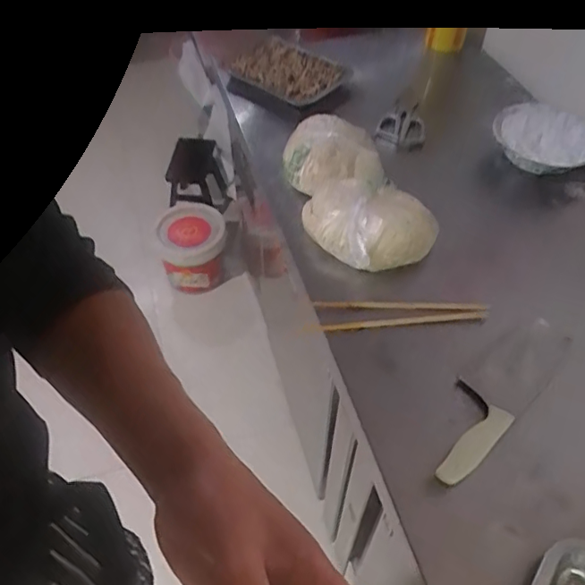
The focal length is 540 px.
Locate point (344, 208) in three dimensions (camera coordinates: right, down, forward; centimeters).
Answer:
(7.4, -11.8, 76.5)

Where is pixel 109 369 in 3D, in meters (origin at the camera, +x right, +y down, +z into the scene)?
(-0.132, 0.056, 0.391)

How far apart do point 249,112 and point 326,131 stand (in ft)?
0.652

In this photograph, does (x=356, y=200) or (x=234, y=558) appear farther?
(x=356, y=200)

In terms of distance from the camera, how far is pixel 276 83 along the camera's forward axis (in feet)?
3.422

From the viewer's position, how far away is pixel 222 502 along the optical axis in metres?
0.286

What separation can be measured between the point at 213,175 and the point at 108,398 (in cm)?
162.0

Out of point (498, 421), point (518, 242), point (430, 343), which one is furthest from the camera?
point (518, 242)

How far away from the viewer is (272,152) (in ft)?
3.054

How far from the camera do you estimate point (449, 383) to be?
67.1 cm

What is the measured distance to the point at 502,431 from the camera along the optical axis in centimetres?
62.9

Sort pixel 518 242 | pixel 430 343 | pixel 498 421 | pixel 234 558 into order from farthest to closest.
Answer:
1. pixel 518 242
2. pixel 430 343
3. pixel 498 421
4. pixel 234 558

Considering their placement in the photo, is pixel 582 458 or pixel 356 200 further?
pixel 582 458

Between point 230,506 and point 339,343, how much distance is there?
44.2 centimetres

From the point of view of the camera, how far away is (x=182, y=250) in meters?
1.571

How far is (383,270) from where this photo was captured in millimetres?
784

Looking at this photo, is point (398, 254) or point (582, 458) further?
point (582, 458)

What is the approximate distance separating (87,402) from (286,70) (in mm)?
850

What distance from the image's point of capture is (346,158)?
0.820 m

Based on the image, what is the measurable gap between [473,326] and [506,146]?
0.342 meters

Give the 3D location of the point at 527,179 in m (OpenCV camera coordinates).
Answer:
(0.384, -0.185, 0.889)

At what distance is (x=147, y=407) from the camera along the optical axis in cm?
37.0

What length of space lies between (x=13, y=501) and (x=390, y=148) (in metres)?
0.766
